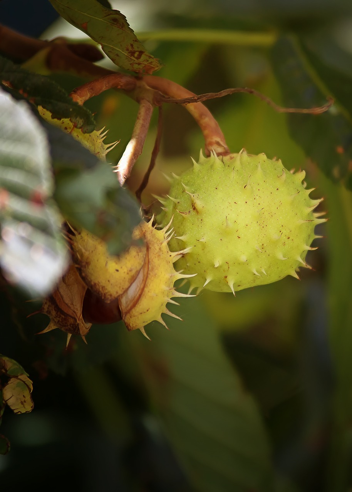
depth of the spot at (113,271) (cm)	19.7
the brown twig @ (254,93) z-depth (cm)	23.8
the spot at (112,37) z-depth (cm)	22.0
